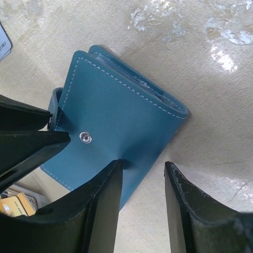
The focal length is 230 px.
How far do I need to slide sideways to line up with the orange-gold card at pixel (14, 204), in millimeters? left 132
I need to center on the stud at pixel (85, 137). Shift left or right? left
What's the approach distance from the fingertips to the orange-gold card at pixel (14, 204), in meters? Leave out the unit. 0.012
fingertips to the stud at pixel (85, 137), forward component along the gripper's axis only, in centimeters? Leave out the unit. 1.6
